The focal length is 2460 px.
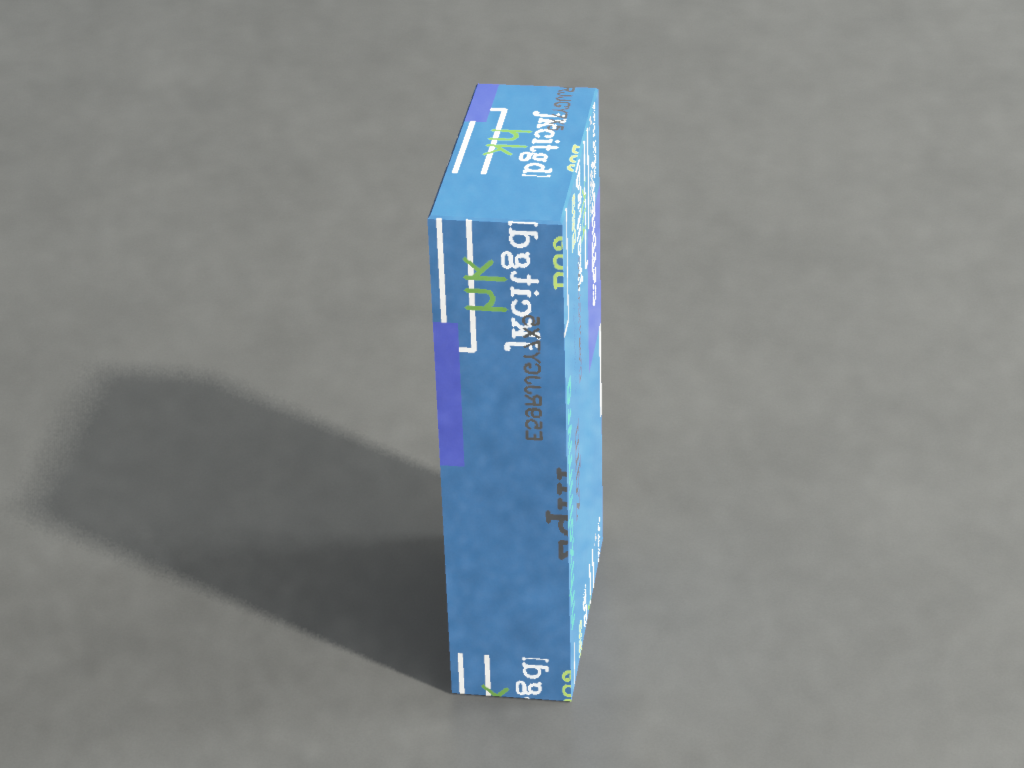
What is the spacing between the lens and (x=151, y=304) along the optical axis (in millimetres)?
1022

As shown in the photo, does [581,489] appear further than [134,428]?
No

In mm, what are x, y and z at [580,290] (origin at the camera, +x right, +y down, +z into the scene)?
(21, -29, 758)

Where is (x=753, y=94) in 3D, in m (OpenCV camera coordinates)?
(0.115, -0.138, 1.177)

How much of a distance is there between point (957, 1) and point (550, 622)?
23.47 inches

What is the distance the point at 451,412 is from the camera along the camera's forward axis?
2.436ft

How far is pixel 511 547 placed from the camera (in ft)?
2.513

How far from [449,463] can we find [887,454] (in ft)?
0.739

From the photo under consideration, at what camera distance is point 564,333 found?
72.2 cm

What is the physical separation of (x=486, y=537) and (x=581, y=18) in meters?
0.548

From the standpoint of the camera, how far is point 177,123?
3.830 ft

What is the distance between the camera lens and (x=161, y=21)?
1.270 metres

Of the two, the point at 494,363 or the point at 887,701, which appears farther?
the point at 887,701

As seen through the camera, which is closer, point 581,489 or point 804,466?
point 581,489

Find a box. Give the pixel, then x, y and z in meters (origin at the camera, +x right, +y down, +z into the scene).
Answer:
(519, 386), at (0.002, 0.001, 0.734)

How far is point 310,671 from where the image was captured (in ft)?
2.669

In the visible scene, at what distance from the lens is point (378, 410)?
0.948 metres
